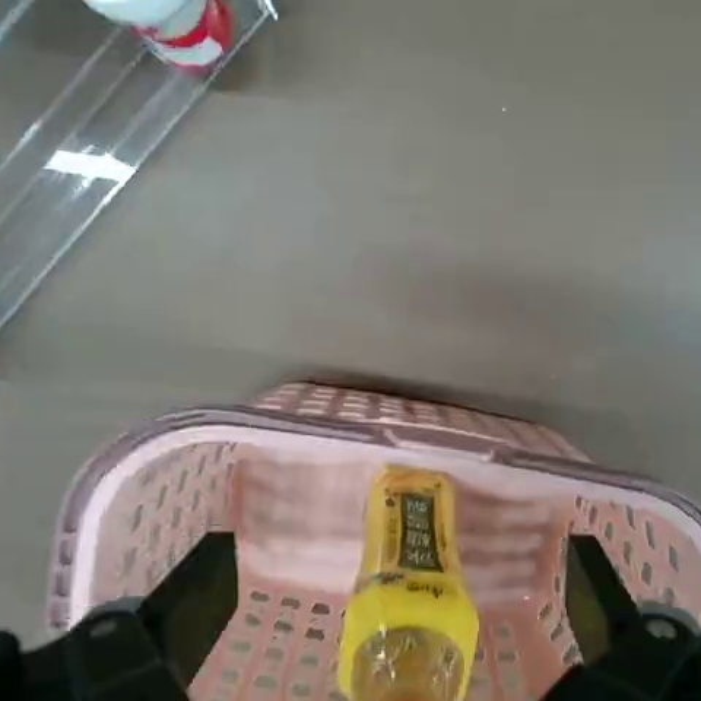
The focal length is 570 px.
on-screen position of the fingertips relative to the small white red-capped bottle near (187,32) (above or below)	Below
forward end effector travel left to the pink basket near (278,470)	24.1 cm
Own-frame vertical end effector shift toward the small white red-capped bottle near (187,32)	Up
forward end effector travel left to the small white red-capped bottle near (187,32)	15.6 cm
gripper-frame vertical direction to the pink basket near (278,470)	Down
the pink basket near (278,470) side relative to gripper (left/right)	Left
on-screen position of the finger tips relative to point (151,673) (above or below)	Above
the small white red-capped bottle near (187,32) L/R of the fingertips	Left
